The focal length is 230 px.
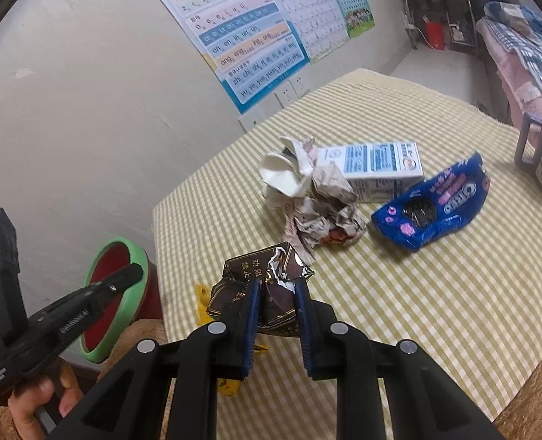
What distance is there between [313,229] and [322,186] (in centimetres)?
4.3

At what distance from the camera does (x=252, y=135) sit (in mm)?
409

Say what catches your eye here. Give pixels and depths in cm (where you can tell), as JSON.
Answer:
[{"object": "milk carton", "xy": [380, 164], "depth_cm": 20.0}, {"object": "blue Oreo wrapper", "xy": [432, 209], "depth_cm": 17.0}, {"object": "crumpled brown foil packet", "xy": [260, 276]}]

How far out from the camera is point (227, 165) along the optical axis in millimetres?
387

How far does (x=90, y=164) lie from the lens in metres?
0.411

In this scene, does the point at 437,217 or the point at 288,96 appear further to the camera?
the point at 288,96

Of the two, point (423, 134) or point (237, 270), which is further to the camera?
point (423, 134)

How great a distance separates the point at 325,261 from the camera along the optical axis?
8.36 inches

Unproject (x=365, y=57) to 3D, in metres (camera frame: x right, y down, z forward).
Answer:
(0.512, -0.906, 0.958)

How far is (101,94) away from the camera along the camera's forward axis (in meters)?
0.364

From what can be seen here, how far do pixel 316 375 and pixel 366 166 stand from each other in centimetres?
19.3

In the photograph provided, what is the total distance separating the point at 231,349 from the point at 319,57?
3.352 feet

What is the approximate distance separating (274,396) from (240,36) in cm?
80.8

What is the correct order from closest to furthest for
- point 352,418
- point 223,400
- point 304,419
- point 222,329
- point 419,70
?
1. point 352,418
2. point 222,329
3. point 304,419
4. point 223,400
5. point 419,70

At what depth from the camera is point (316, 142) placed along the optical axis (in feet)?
1.052

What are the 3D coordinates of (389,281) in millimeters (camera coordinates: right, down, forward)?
(101, 52, 173)

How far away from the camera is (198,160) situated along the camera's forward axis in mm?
616

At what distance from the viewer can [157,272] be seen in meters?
0.316
